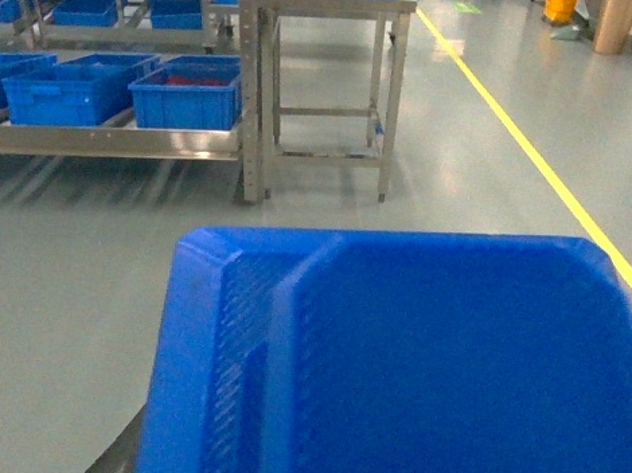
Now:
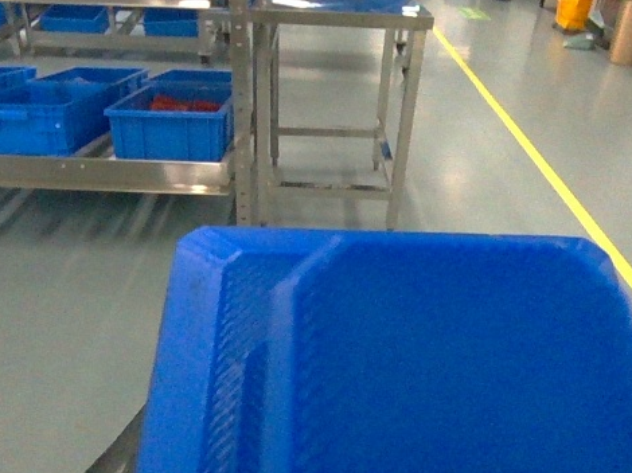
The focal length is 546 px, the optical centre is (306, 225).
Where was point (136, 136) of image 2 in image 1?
[156, 107]
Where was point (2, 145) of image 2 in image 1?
[36, 118]
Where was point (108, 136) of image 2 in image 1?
[130, 110]
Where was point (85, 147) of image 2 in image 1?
[110, 119]
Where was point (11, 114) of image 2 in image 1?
[45, 90]
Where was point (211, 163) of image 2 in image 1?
[222, 131]
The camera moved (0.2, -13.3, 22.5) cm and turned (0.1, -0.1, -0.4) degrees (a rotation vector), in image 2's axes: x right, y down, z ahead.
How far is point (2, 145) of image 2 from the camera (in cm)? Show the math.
In image 1: (36, 118)
Lens distortion: small
Corrected for the turn = (36, 118) rotated by (-0.1, 0.1, 0.4) degrees = (38, 117)
Shift in x = 38 − 2 = 36 px
Pixels from centre = 38 − 306 = -268 px
Depth = (focal length × move right − pixels from centre × move ahead) ÷ shift = (546 × 0.2 − (-268) × 22.5) ÷ 36 = (109.2 − (-6030)) ÷ 36 = 6139.2 ÷ 36 = 170.5 cm
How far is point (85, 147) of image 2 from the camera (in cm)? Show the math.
In image 1: (110, 119)
Lens distortion: small
Corrected for the turn = (110, 119) rotated by (-0.1, 0.1, 0.4) degrees = (112, 119)
Shift in y = 119 − 147 = -28 px
Pixels from centre = 119 − 225 = -106 px
Depth = (focal length × move down − pixels from centre × move ahead) ÷ shift = (546 × (-13.3) − (-106) × 22.5) ÷ (-28) = (-7261.8 − (-2385)) ÷ (-28) = -4876.8 ÷ (-28) = 174.2 cm
